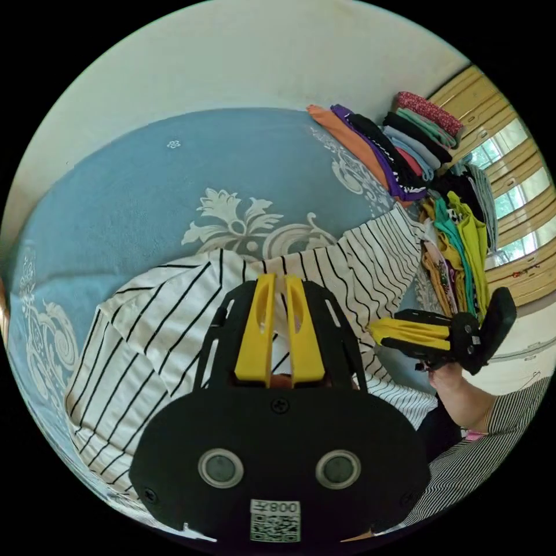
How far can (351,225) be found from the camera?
1.278 ft

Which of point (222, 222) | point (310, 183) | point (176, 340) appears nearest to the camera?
point (176, 340)

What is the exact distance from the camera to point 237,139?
329 millimetres

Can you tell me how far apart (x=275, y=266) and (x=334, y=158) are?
0.48 m

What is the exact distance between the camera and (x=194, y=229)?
0.825 ft

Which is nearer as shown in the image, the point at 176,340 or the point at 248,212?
the point at 176,340

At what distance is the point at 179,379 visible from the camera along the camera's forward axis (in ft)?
0.59

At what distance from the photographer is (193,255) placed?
244mm

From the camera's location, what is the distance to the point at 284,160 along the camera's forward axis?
0.36m

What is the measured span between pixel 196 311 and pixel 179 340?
49mm

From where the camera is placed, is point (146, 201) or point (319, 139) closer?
point (146, 201)

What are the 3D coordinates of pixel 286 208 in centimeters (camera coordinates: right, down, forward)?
(1.5, -15.8, 32.7)

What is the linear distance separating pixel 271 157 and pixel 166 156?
0.26m

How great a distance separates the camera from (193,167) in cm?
27.1

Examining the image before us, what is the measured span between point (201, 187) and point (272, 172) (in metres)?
0.17

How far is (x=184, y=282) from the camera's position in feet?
0.71

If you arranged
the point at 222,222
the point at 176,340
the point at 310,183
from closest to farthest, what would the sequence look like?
the point at 176,340
the point at 222,222
the point at 310,183

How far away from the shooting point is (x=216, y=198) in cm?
27.6

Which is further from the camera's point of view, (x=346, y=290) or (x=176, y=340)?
(x=346, y=290)

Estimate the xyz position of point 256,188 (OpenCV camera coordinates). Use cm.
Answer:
(-5.0, -20.2, 31.2)

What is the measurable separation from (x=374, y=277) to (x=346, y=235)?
126 mm

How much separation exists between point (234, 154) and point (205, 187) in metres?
0.13

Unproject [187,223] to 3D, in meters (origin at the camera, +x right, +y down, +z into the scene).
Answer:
(-0.162, -0.104, 0.248)
